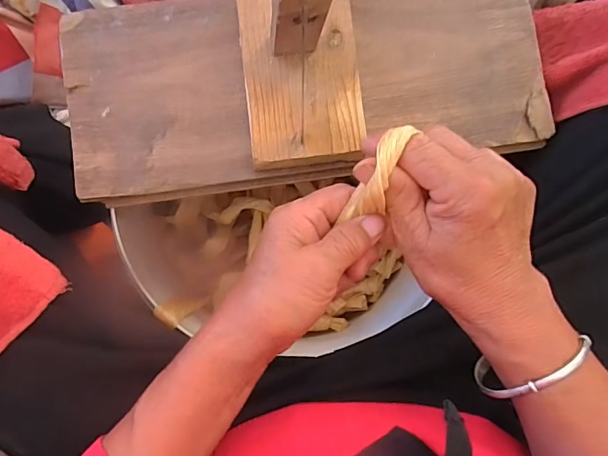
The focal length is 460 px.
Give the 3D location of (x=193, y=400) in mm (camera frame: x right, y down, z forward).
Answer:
(-62, 97, 249)

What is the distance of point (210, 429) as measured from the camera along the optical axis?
0.261 meters

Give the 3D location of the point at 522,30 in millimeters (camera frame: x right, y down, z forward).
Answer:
(180, -163, 401)

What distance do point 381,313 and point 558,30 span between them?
31.0 cm

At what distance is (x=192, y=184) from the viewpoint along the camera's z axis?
1.190 ft

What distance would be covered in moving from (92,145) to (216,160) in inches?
3.93

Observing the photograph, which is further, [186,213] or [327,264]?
[186,213]

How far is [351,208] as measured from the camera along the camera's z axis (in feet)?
0.939

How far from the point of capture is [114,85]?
367mm

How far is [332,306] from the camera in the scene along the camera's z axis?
48.9 centimetres

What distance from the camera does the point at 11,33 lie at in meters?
0.542

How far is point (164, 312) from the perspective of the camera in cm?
36.3

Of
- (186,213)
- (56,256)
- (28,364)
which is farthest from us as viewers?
(186,213)

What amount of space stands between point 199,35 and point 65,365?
11.47 inches

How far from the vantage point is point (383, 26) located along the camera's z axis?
1.280 feet

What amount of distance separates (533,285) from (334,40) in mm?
231

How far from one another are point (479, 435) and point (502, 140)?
230 mm

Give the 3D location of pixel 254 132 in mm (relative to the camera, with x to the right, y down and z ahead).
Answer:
(-39, -73, 354)

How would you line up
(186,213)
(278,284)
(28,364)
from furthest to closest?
(186,213) → (28,364) → (278,284)

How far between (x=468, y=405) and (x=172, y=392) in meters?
0.211

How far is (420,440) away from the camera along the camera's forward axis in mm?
273

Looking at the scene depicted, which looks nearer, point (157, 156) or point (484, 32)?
point (157, 156)

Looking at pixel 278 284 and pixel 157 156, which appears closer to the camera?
pixel 278 284
